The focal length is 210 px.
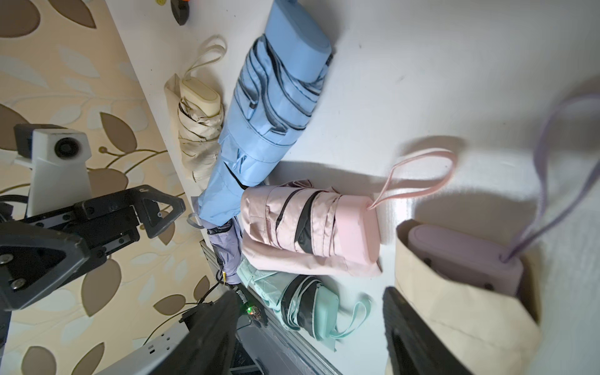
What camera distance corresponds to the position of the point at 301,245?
0.204 m

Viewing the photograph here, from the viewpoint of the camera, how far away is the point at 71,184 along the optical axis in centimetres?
23.8

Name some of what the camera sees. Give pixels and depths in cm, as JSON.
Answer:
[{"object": "beige umbrella", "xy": [198, 130], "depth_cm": 27.8}, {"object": "lilac handle", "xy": [464, 257], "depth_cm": 11.0}]

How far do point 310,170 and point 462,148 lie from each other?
0.122 metres

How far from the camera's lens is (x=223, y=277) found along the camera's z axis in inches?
19.06

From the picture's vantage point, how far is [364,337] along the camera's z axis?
0.826 feet

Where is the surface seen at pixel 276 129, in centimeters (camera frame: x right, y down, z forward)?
(-2.3, -4.1, 17.2)

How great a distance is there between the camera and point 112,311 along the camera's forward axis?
0.642 metres

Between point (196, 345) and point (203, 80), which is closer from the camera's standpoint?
point (196, 345)

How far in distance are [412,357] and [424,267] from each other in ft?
0.173

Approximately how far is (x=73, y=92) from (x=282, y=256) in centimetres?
67.9

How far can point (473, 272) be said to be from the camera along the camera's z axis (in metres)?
0.105

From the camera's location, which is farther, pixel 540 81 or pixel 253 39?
pixel 253 39

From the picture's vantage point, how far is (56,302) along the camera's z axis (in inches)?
21.86

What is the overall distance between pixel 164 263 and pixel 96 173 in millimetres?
332

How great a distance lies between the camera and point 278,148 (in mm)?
193

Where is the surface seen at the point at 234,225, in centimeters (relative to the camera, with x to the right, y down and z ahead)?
(-14.0, 7.7, 42.2)

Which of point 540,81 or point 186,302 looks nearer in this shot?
point 540,81
